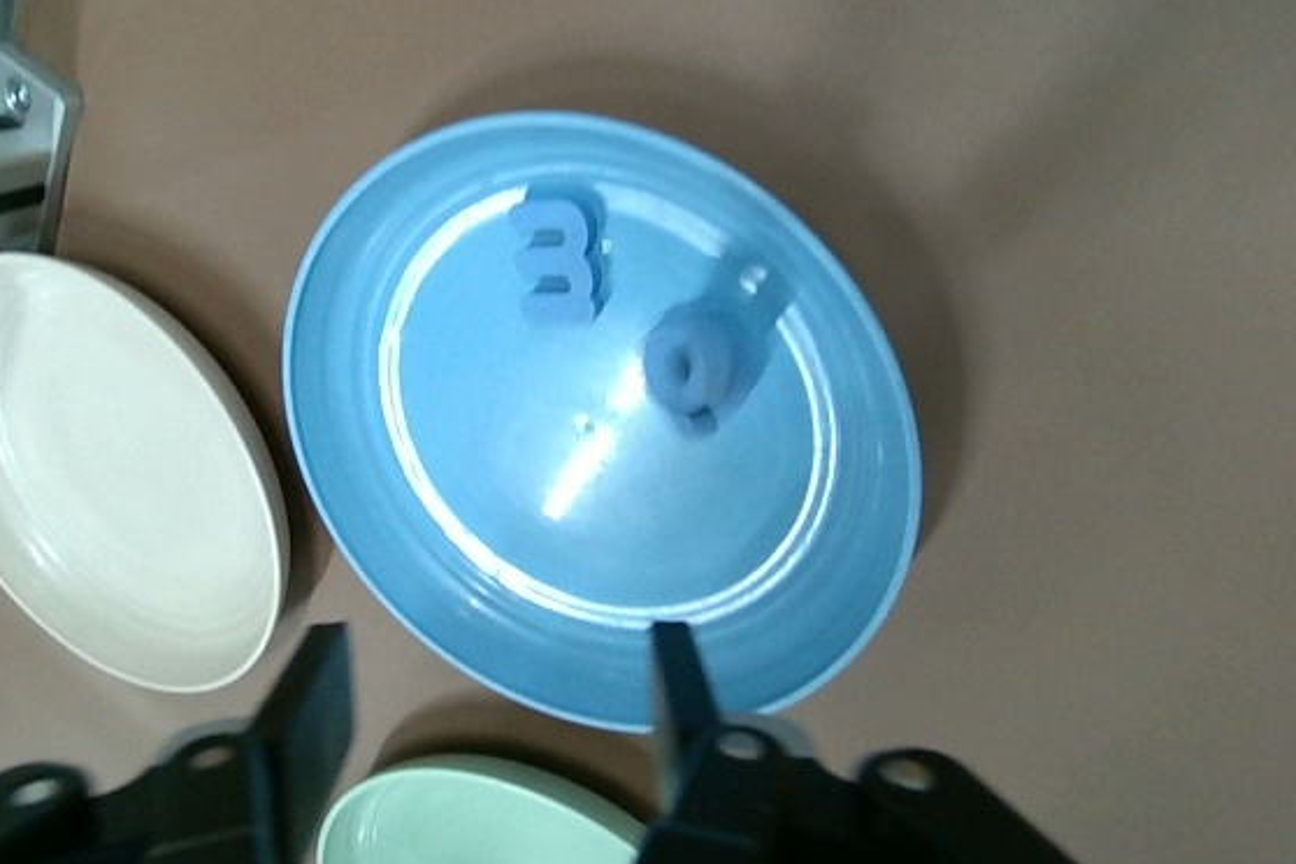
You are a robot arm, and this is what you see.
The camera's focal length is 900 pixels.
farther one between the empty cream plate at (91, 472) and the blue plate at (832, 542) - The empty cream plate
distance between the blue plate at (832, 542) and the empty cream plate at (91, 472) - 31.4 centimetres
width (the blue plate at (832, 542)) - 19.2 centimetres
